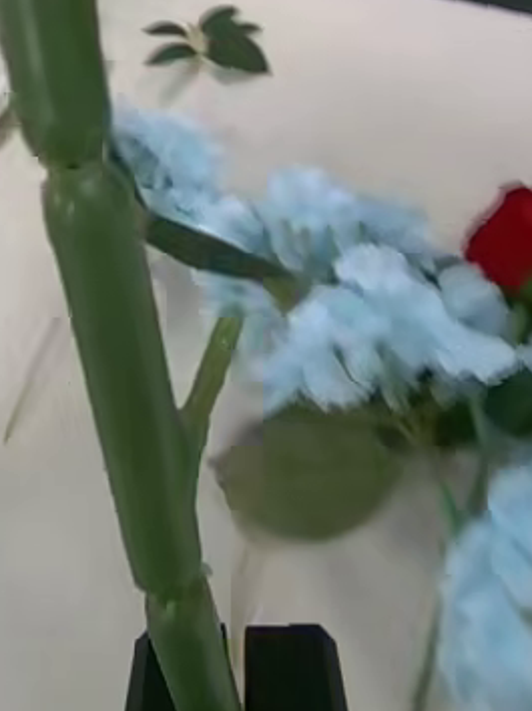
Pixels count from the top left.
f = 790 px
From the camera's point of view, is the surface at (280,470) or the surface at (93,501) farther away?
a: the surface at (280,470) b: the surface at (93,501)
b: the surface at (93,501)
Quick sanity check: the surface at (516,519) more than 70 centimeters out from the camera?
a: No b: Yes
a: No
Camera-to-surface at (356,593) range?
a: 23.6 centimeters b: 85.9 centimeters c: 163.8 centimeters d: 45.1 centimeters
d: 45.1 centimeters
